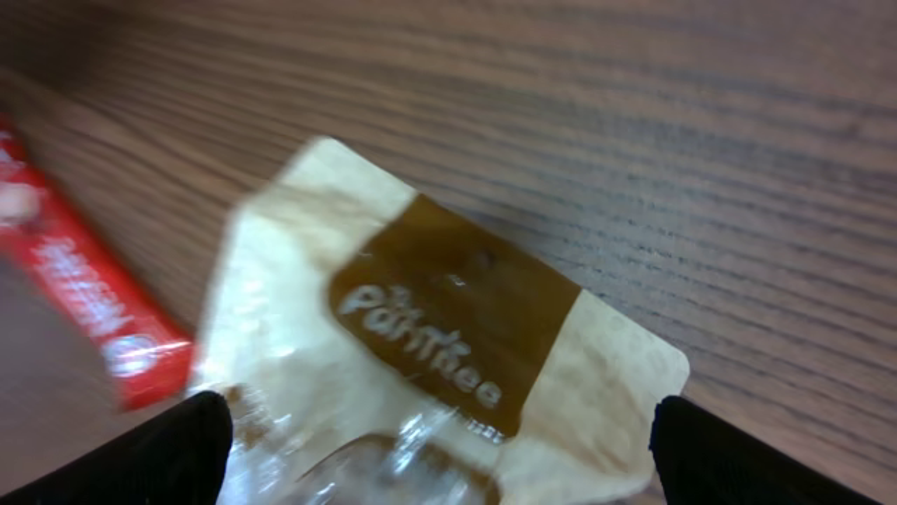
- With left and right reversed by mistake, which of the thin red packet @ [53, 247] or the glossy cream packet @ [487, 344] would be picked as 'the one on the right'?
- the thin red packet
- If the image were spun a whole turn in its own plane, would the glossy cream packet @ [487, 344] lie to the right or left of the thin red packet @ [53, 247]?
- right
